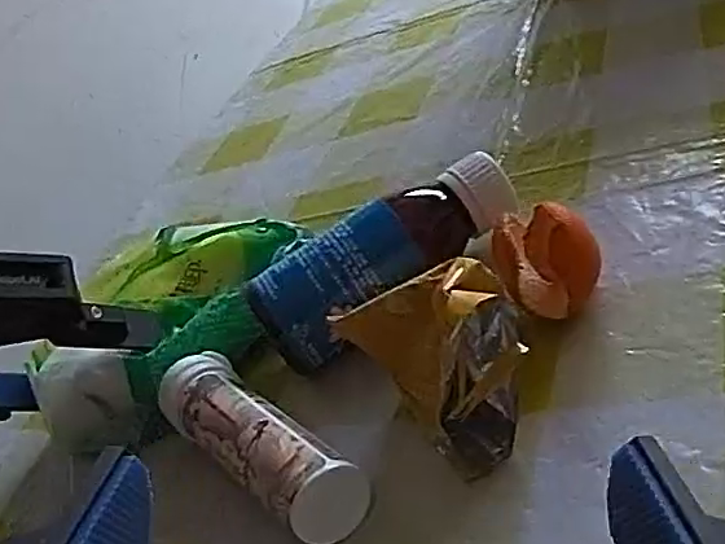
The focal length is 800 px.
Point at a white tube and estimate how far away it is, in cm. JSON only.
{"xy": [271, 448], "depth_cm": 24.4}
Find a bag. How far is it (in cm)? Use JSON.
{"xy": [200, 260], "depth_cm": 37.0}
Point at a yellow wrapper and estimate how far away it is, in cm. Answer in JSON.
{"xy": [458, 351], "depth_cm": 21.9}
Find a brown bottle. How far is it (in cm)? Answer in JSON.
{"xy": [368, 248], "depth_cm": 29.7}
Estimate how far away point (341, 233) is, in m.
0.30
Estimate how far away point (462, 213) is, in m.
0.31
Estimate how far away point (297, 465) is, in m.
0.23
